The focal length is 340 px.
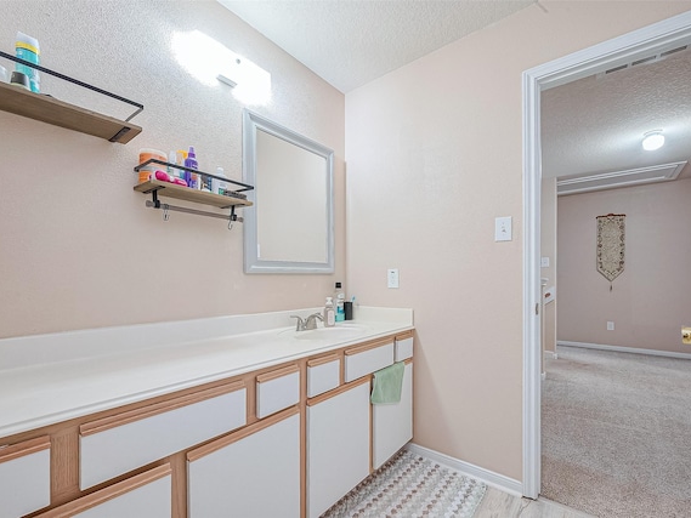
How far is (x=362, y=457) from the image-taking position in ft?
5.11

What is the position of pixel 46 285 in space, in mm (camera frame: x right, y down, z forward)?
(-988, 88, 1106)

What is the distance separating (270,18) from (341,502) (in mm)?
2377

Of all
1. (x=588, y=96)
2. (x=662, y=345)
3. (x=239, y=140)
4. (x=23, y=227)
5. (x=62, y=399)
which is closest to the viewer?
(x=62, y=399)

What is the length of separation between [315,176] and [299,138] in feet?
0.80

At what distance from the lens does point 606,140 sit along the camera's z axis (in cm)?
315

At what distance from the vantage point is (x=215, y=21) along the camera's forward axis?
5.22ft

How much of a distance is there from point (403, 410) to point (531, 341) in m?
0.77

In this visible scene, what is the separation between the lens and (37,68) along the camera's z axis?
99 centimetres

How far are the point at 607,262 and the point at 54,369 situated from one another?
5.85 metres

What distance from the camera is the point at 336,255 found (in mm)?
2240

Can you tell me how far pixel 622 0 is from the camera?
1.39 meters

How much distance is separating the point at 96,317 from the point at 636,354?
5.79m

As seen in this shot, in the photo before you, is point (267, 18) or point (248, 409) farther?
point (267, 18)

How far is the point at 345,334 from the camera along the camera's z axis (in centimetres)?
180

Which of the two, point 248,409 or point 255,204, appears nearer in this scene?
point 248,409

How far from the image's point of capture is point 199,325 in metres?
1.47

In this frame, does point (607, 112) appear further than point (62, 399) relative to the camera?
Yes

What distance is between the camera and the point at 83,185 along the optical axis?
3.89ft

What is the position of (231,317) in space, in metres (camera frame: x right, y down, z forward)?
(-0.55, 0.28, 1.60)

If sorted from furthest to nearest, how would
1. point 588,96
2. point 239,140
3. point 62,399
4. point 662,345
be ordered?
point 662,345
point 588,96
point 239,140
point 62,399

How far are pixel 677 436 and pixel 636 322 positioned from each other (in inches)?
113

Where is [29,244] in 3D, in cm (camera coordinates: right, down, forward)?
(-102, -5, 108)
